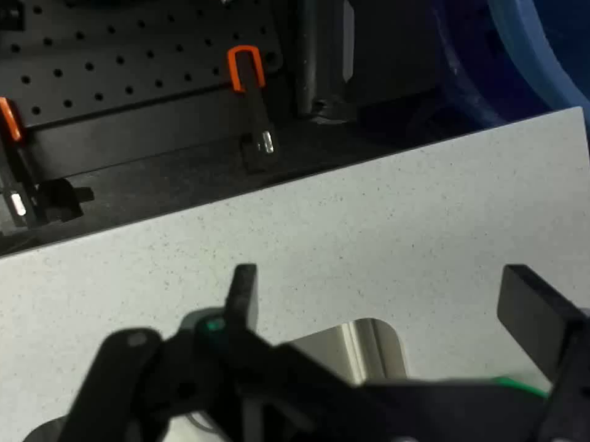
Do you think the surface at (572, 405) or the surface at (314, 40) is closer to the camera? the surface at (572, 405)
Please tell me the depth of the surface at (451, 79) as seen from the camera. 649 millimetres
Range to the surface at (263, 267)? 431 millimetres
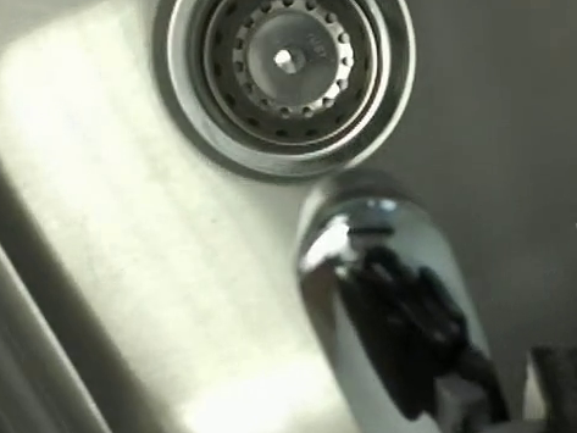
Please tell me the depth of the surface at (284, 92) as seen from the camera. 453 millimetres
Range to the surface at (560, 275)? 441 millimetres
